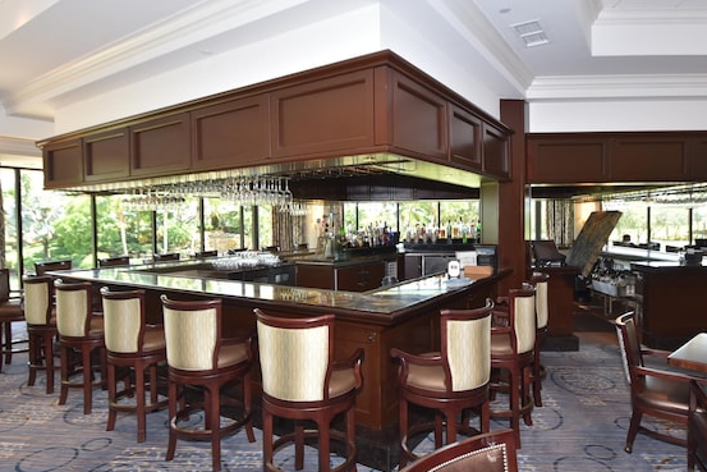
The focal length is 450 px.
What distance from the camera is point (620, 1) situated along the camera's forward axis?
3.93 m

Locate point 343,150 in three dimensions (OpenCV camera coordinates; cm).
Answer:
(-7, -59, 311)

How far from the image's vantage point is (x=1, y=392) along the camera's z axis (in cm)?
496

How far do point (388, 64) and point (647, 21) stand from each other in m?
3.04

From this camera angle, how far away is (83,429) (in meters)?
3.96

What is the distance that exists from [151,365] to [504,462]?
10.4ft

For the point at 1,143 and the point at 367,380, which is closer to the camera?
the point at 367,380

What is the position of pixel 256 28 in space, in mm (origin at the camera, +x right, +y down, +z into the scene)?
(-734, -1574, 3421)

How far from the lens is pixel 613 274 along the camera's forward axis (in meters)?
7.29

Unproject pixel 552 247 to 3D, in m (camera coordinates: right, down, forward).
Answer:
(3.27, 0.18, 7.29)

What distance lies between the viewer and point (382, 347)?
316 centimetres

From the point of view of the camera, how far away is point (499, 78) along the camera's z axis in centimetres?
458

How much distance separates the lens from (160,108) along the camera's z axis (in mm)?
4473

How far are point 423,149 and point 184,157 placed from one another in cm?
230

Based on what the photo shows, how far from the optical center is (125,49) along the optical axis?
4.20 m

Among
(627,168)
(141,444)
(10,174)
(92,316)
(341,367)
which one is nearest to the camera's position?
(341,367)

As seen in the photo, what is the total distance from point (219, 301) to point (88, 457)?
5.21ft

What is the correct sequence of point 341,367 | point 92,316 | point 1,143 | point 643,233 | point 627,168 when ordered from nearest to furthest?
point 341,367 → point 92,316 → point 627,168 → point 1,143 → point 643,233

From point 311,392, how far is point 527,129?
14.6 feet

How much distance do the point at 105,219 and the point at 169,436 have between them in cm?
695

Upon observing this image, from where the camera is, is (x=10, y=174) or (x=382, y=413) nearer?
(x=382, y=413)

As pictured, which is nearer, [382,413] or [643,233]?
[382,413]

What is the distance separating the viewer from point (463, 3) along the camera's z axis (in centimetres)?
324
